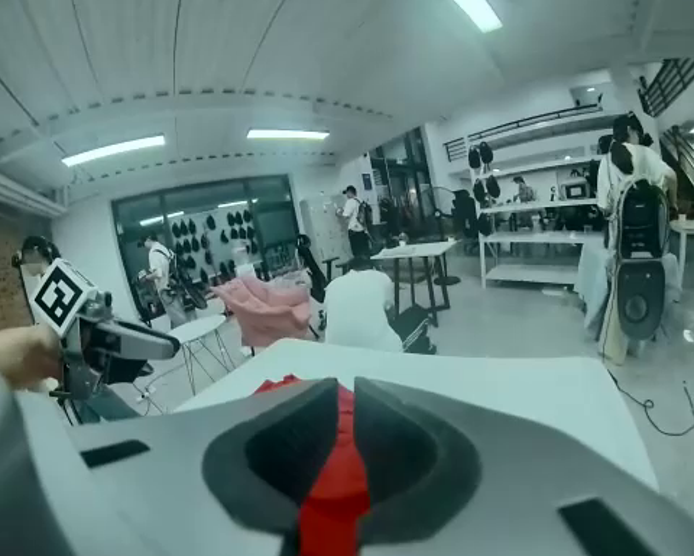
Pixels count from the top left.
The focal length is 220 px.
**Question:** The surface at x=184, y=168 — depth?
[A] 5.77 m
[B] 10.73 m
[C] 3.10 m
**Answer:** [C] 3.10 m

**Question:** Can you tell if the surface at x=476, y=87 is closer to the camera than the surface at x=301, y=329?
[A] Yes
[B] No
**Answer:** [B] No

**Question:** Tell which is farther away: the surface at x=321, y=122 or the surface at x=301, y=80.
[A] the surface at x=321, y=122
[B] the surface at x=301, y=80
**Answer:** [A] the surface at x=321, y=122

